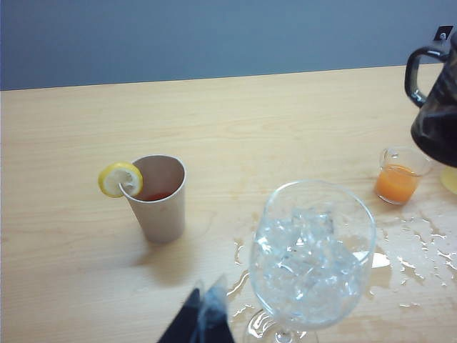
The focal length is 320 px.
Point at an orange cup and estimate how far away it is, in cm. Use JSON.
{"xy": [399, 175], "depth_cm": 44.0}
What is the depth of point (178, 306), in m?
0.35
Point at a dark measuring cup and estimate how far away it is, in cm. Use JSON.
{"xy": [435, 93], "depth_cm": 18.3}
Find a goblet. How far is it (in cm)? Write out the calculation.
Position in the image: (312, 261)
Edge pixels: (252, 245), (371, 269)
Apparent span = sqrt((371 - 252)^2 + (269 - 245)^2) = 121 px
Physical span: about 14.2 cm
Distance from the camera = focal length * physical span / apparent span = 320 * 14.2 / 121 = 37.6 cm
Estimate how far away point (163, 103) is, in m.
0.63
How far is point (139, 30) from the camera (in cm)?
130.0
